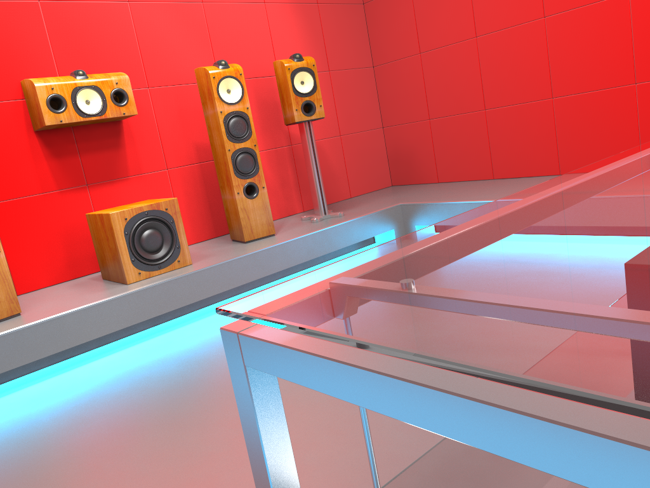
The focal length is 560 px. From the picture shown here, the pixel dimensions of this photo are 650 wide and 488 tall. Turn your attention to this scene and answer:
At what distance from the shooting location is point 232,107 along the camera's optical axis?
10.5ft

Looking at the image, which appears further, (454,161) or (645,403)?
(454,161)

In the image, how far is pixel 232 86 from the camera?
3.21 meters

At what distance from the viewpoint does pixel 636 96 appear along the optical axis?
326 centimetres

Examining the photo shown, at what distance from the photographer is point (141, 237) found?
280 cm

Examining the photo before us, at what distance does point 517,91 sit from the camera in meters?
3.79

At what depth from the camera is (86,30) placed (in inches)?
125

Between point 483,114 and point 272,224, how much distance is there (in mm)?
1777

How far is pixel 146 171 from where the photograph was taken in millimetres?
3428

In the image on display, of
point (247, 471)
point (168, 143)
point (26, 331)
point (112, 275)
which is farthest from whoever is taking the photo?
point (168, 143)

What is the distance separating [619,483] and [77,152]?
3.37 meters

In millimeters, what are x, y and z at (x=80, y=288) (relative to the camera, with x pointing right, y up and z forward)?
(-1257, -227, 2892)

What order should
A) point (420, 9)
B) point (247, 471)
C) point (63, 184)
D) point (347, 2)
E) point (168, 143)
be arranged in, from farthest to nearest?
point (347, 2), point (420, 9), point (168, 143), point (63, 184), point (247, 471)

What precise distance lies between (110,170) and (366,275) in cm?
318

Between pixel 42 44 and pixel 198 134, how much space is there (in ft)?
3.30

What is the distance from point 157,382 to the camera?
213 centimetres

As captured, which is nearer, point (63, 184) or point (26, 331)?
point (26, 331)

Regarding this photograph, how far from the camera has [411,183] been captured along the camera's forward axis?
4.69m

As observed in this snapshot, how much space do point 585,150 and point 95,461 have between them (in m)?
3.25

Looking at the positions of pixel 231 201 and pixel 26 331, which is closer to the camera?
pixel 26 331

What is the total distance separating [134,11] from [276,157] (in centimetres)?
130

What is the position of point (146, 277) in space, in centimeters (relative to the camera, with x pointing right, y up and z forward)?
(-89, -17, 281)

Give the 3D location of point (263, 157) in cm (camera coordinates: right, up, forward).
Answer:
(-43, 61, 398)
